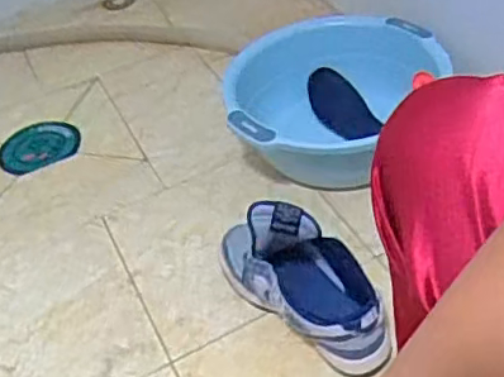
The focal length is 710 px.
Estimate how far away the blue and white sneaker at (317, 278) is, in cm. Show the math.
Edges: (231, 227), (387, 362)
Real size parallel to the image plane: about 25.7 cm
Size in the image = sqrt((387 - 231)^2 + (362 - 227)^2) = 206 px
Distance from the camera = focal length * real size / size in the image = 710 * 25.7 / 206 = 88.6 cm
